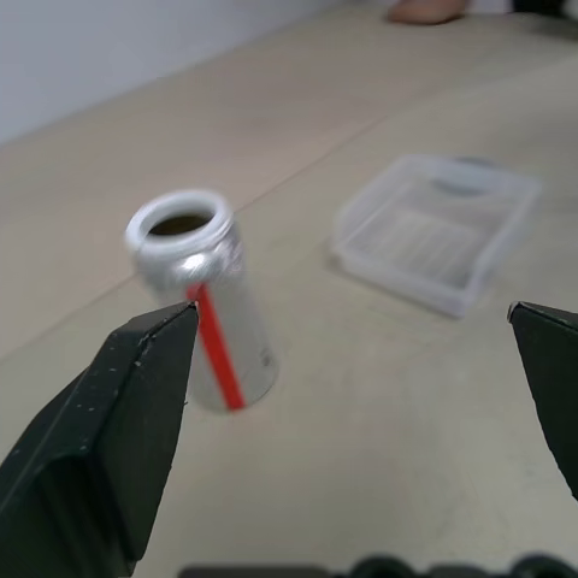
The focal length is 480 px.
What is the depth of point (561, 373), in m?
0.084
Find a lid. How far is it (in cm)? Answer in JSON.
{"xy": [461, 183], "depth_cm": 35.4}
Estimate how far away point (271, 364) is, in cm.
25.0
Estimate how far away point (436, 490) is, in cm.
19.6
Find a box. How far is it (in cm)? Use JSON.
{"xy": [437, 231], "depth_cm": 32.2}
